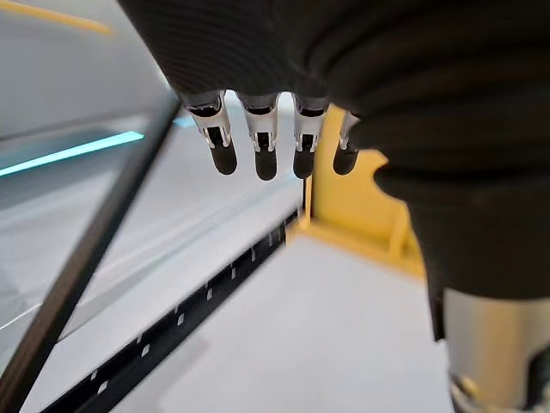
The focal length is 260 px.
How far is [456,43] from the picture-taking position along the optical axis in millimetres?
40

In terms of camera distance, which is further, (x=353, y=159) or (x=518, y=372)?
(x=353, y=159)

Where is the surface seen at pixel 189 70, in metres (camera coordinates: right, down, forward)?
(-0.026, -0.040, 0.072)

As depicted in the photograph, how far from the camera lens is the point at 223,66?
71 millimetres

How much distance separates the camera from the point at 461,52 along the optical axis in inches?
1.57

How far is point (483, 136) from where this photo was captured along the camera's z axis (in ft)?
0.137

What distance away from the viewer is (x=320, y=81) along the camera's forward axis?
0.212ft

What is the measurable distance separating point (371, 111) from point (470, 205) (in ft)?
0.088

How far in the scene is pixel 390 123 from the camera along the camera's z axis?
5.2 centimetres

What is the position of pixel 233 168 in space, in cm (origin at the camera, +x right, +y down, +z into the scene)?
(-3.3, -3.1, 17.4)

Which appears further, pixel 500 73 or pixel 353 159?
pixel 353 159

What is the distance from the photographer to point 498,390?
0.172 feet

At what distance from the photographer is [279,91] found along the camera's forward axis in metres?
0.080

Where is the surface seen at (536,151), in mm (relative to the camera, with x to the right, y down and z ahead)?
(40, -10, 40)

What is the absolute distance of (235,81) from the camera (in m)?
0.076

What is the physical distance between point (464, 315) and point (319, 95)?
71mm

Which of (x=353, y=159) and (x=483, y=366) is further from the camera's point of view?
(x=353, y=159)

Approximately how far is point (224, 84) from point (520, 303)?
88mm

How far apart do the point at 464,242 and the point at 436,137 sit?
0.021 metres

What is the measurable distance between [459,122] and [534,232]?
2.3 cm

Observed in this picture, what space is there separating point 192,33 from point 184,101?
0.034m
